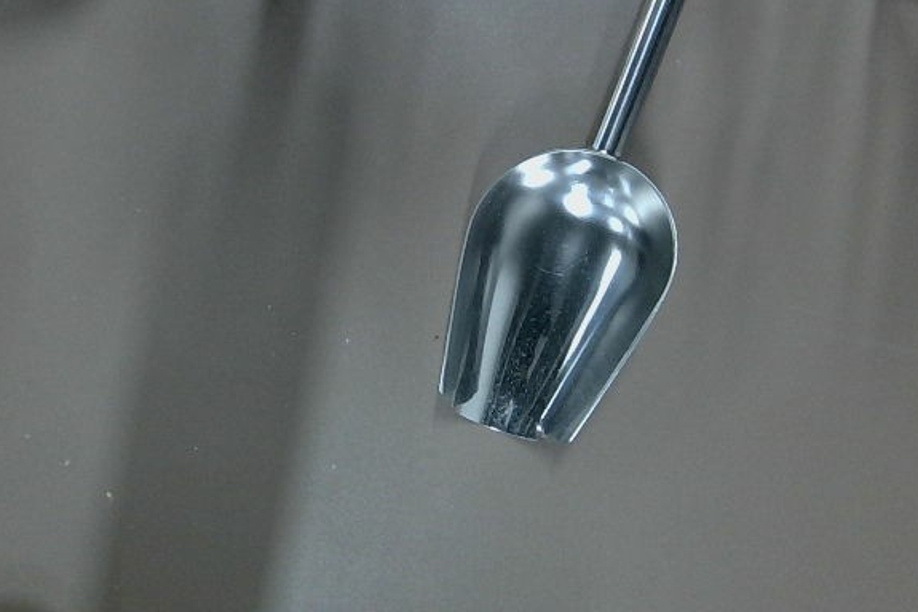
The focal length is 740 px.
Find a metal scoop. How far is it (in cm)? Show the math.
Pixel: (567, 264)
Opposite edges: (524, 162), (675, 238)
Size in the image = √((675 − 524)² + (238 − 162)²) = 169 px
Actual size ≈ 7.8 cm
Depth = focal length × actual size ÷ size in the image = 740 × 7.8 ÷ 169 = 34.2 cm
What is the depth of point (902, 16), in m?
0.391
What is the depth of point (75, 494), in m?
0.371
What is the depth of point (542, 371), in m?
0.360
